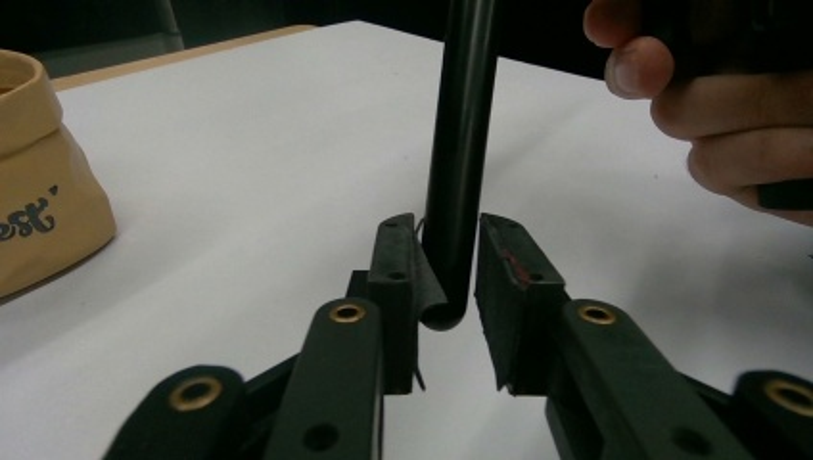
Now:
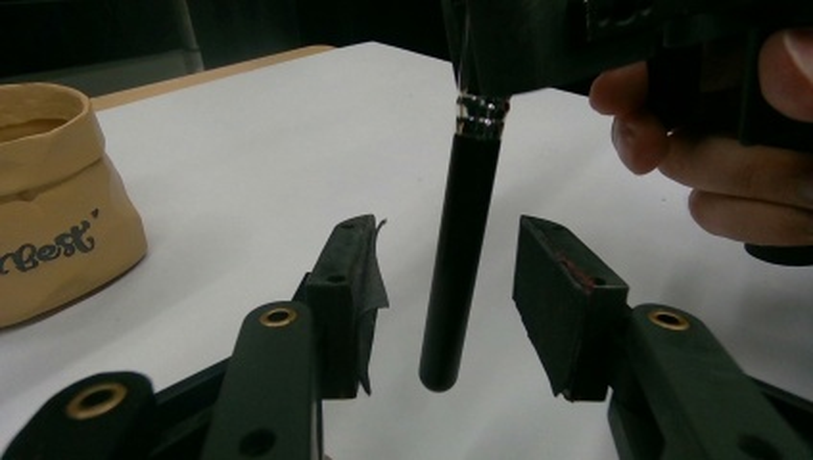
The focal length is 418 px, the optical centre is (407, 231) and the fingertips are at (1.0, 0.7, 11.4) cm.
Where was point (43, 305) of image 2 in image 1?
[3, 289]
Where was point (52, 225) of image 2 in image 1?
[4, 201]
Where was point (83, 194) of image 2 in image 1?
[38, 169]
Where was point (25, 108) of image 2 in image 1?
out of view
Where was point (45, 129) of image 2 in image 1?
out of view
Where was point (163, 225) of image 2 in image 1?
[134, 206]
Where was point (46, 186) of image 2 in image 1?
out of view
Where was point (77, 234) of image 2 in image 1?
[34, 213]
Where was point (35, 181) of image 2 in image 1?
out of view
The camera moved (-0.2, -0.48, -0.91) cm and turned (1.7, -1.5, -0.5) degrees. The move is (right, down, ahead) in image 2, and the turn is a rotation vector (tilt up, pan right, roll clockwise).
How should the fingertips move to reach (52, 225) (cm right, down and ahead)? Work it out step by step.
In image 1: (4, 201)
Lens distortion: small
Corrected for the turn = (4, 201) rotated by (-1.7, 1.5, 0.5) degrees = (25, 211)
Parallax in x = 25 - 52 = -27 px
Pixels from centre = 25 - 407 = -382 px
Depth = (focal length * move right - pixels from centre * move ahead) / parallax = (418 * (-0.2) - (-382) * (-0.91)) / (-27) = (-83.6 - 347.62) / (-27) = -431.22 / (-27) = 16.0 cm
Right of the camera = (x - centre x) * depth / focal length = (52 - 407) * 16.0 / 418 = -13.6 cm
Down from the camera = (y - centre y) * depth / focal length = (225 - 231) * 16.0 / 418 = -0.2 cm
Offset = (right, down, depth) - fingertips = (-13.6, -0.2, 16.0) - (1.0, 0.7, 11.4) = (-14.6, -0.9, 4.6) cm
Would the fingertips close on that exact spot? no
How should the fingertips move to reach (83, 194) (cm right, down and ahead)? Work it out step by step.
In image 1: (38, 169)
Lens distortion: small
Corrected for the turn = (38, 169) rotated by (-1.7, 1.5, 0.5) degrees = (59, 180)
Parallax in x = 59 - 83 = -24 px
Pixels from centre = 59 - 407 = -348 px
Depth = (focal length * move right - pixels from centre * move ahead) / parallax = (418 * (-0.2) - (-348) * (-0.91)) / (-24) = (-83.6 - 316.68) / (-24) = -400.28 / (-24) = 16.7 cm
Right of the camera: about -13.1 cm
Down from the camera: about -1.5 cm
Offset = (right, down, depth) - fingertips = (-13.1, -1.5, 16.7) - (1.0, 0.7, 11.4) = (-14.1, -2.2, 5.3) cm
Would the fingertips close on that exact spot? no
